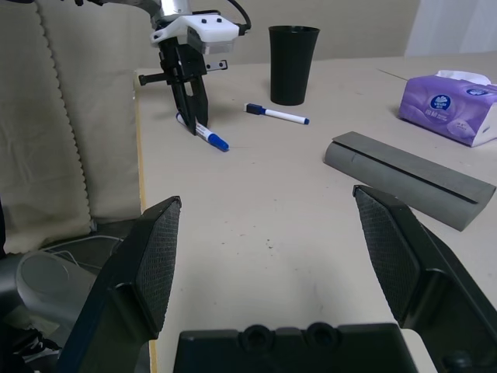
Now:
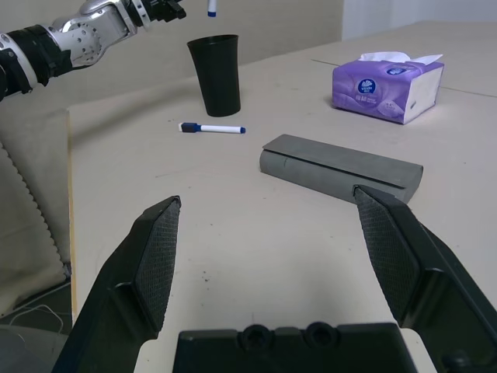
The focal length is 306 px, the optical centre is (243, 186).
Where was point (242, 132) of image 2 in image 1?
[306, 123]
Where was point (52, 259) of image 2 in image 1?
[82, 211]
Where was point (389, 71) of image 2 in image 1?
[469, 91]
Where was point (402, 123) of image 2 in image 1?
[470, 145]
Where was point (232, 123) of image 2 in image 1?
[296, 113]
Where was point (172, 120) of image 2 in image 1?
[235, 99]
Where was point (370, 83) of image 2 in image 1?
[445, 100]
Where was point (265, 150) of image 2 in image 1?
[334, 142]
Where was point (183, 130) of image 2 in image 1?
[247, 111]
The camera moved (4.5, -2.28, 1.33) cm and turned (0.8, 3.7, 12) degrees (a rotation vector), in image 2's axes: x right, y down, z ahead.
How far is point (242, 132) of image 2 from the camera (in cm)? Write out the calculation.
Same point in image 1: (306, 123)
Lens distortion: small
Without the rotation = (306, 123) rotated by (-0.8, -3.7, -12) degrees = (272, 118)
Shift in x = 272 - 242 = 30 px
Pixels from centre = 272 - 243 = 29 px
Depth = (focal length * move right - pixels from centre * move ahead) / shift = (306 * 4.5 - 29 * 1.33) / 30 = (1377 - 38.57) / 30 = 1338.43 / 30 = 44.6 cm
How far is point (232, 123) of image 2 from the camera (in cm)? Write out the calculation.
Same point in image 1: (296, 113)
Lens distortion: small
Without the rotation = (296, 113) rotated by (-0.8, -3.7, -12) degrees = (260, 111)
Shift in x = 260 - 232 = 28 px
Pixels from centre = 260 - 243 = 17 px
Depth = (focal length * move right - pixels from centre * move ahead) / shift = (306 * 4.5 - 17 * 1.33) / 28 = (1377 - 22.61) / 28 = 1354.39 / 28 = 48.4 cm
